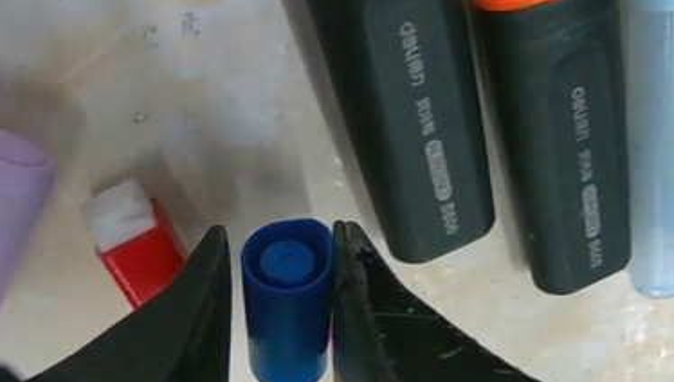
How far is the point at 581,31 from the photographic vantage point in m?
0.14

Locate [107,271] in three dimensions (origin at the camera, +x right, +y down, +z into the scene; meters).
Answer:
(-0.045, 0.016, 0.152)

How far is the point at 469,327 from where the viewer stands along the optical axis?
19.1 centimetres

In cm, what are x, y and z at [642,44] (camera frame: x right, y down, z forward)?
(6.0, -2.9, 15.7)

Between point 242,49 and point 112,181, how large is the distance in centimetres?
3.5

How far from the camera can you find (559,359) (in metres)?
0.21

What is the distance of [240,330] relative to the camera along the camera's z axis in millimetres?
169

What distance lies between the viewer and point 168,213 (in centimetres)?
15.0

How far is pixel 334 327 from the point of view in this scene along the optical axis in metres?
0.14

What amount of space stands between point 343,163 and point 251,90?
26 millimetres

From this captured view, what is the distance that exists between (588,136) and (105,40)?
0.308 feet

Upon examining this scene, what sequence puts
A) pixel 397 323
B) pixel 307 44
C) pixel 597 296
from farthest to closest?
1. pixel 597 296
2. pixel 307 44
3. pixel 397 323

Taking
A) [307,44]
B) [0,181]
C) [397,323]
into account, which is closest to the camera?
[397,323]

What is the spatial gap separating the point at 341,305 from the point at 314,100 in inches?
1.69

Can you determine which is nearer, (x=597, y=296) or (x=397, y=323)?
(x=397, y=323)

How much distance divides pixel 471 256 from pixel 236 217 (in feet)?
0.19

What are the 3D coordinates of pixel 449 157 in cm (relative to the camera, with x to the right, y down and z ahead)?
(2.1, -0.6, 14.9)

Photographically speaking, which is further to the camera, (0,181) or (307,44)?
(307,44)

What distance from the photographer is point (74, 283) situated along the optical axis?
0.15 m

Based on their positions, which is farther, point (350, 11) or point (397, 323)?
point (350, 11)

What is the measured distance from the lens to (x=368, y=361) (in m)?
0.09

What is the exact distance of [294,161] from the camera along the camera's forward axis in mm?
154
